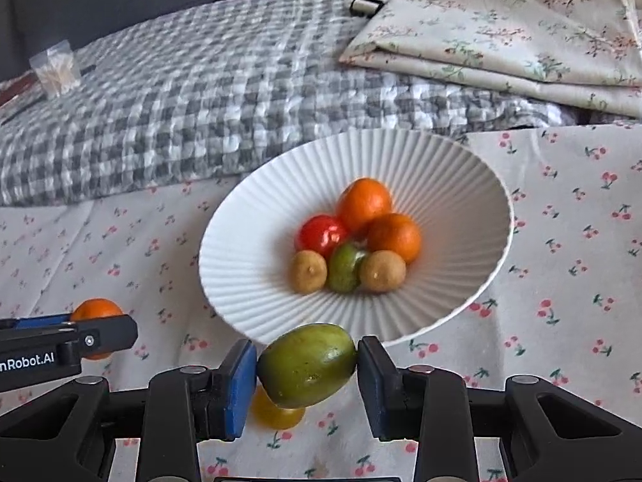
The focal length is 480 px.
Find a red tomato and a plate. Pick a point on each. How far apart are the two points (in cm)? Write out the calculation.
Red tomato: pixel (321, 234), depth ≈ 32.7 cm
Plate: pixel (443, 170), depth ≈ 34.6 cm
Offset in the image plane ≈ 10.4 cm
Depth offset = 34.6 - 32.7 = 1.9 cm
Straight-line distance = √(offset in the image plane² + depth offset²) = √(10.4² + 1.9²) = 10.6 cm
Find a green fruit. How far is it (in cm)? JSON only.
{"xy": [308, 365], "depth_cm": 12.8}
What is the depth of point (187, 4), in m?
0.876
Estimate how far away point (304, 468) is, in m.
0.241
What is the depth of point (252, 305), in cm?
30.0
